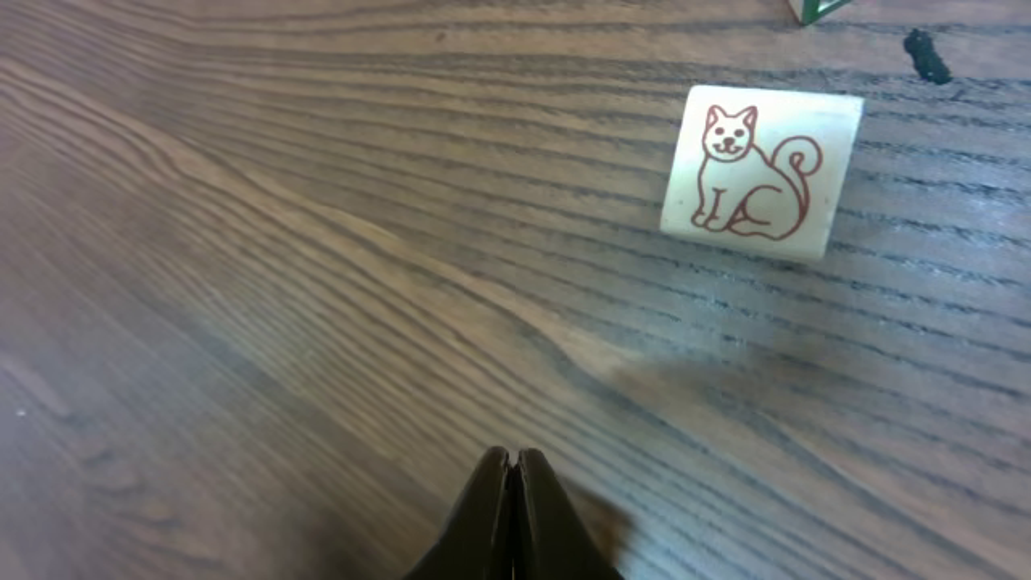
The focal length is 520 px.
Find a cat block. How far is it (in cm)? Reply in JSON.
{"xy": [762, 169], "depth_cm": 9.6}
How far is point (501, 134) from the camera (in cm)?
15.6
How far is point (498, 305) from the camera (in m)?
0.158
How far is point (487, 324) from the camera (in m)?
0.160
